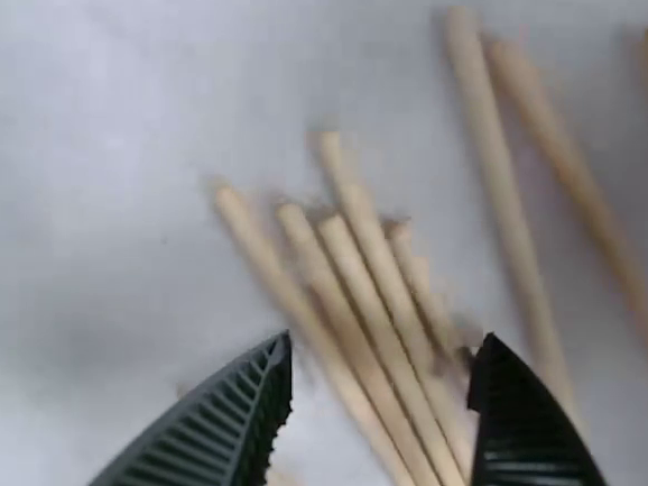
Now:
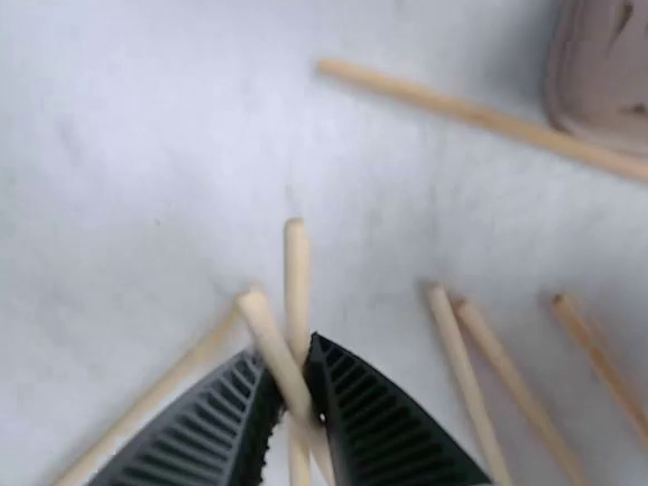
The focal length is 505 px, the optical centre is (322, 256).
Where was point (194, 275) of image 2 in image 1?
[68, 13]
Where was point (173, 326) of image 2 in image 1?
[48, 101]
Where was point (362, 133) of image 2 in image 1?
out of view
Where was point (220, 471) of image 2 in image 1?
on the gripper
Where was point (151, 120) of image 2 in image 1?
out of view
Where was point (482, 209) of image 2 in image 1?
out of view
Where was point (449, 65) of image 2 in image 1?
out of view
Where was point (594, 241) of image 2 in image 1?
out of view
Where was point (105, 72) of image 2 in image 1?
out of view
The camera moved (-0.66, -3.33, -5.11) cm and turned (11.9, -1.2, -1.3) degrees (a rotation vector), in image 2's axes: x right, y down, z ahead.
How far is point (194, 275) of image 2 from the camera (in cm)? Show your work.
Match in image 1: (68, 13)
Lens distortion: small
Without the rotation = (68, 13) rotated by (-11.9, 1.2, 1.3) degrees = (103, 129)
Shift in y = 129 - 275 = -146 px
Pixels from centre = 129 - 256 = -127 px
Depth = (focal length * move down - pixels from centre * move ahead) / shift = (505 * (-3.33) - (-127) * (-5.11)) / (-146) = (-1681.65 - 648.97) / (-146) = -2330.62 / (-146) = 16.0 cm
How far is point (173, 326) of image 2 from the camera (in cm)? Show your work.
Match in image 1: (48, 101)
Lens distortion: small
Without the rotation = (48, 101) rotated by (-11.9, 1.2, 1.3) degrees = (75, 206)
Shift in y = 206 - 326 = -120 px
Pixels from centre = 206 - 256 = -50 px
Depth = (focal length * move down - pixels from centre * move ahead) / shift = (505 * (-3.33) - (-50) * (-5.11)) / (-120) = (-1681.65 - 255.5) / (-120) = -1937.15 / (-120) = 16.1 cm
